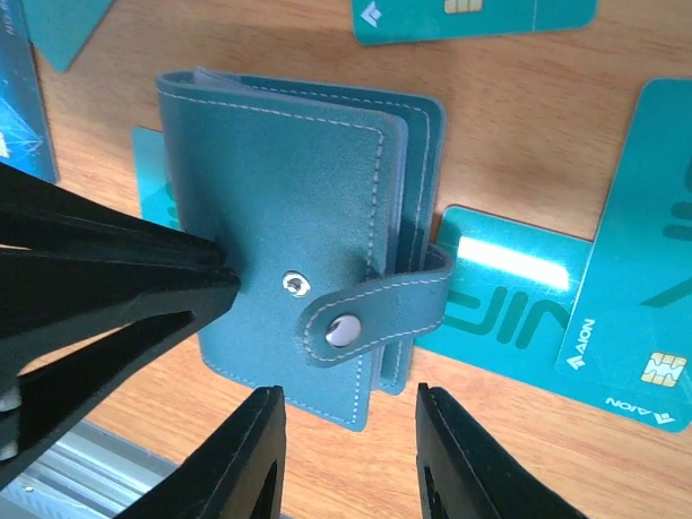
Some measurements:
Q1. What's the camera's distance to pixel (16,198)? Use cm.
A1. 9.4 centimetres

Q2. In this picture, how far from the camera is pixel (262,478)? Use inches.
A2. 3.3 inches

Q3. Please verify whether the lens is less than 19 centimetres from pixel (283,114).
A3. yes

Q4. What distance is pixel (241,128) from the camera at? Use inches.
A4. 4.4 inches

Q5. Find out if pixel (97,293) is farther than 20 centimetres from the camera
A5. no

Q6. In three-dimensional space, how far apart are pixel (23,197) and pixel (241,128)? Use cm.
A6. 5.0 centimetres

